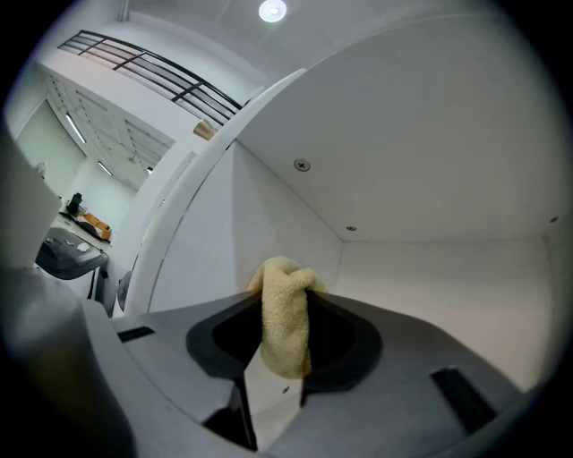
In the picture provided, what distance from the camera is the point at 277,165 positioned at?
11.7 cm

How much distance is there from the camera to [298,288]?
81 millimetres

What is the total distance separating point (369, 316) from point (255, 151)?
0.139 m

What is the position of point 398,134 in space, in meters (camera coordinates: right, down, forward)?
(0.065, -0.054, 0.056)

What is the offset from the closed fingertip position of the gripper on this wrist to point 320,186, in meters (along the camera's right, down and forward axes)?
(0.040, -0.092, 0.019)

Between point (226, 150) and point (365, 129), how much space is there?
0.330ft

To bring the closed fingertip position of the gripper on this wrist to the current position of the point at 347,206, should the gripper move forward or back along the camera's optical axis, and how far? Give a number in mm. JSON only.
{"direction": "forward", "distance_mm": 33}

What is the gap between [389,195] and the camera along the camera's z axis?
0.336 feet

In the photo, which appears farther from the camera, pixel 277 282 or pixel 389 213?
pixel 389 213

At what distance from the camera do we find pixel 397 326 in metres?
0.038

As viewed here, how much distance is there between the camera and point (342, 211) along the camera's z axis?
0.152 meters

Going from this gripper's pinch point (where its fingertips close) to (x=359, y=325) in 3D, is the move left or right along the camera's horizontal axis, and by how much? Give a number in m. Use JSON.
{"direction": "right", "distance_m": 0.039}

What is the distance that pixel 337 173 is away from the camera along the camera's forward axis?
0.341 ft

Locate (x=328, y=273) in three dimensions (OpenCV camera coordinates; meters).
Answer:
(0.064, 0.073, 0.198)

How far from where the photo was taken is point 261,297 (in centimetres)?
8.7

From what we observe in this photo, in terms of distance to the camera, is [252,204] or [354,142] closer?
[354,142]

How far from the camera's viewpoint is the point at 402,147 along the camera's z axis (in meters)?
0.061

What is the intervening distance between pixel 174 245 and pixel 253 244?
0.059m

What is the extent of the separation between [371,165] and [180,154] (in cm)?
174.6

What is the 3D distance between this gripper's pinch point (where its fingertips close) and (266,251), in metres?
0.035

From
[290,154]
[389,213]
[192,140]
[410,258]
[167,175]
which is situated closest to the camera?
[290,154]

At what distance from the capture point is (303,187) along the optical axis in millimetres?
136

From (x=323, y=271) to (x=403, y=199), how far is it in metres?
0.138

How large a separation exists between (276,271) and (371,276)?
0.177 m

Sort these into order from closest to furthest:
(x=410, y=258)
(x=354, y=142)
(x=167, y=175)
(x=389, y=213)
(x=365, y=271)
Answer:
(x=354, y=142) → (x=389, y=213) → (x=410, y=258) → (x=365, y=271) → (x=167, y=175)

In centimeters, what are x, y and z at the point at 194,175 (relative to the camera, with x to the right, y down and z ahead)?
(-6.4, -3.5, 8.0)
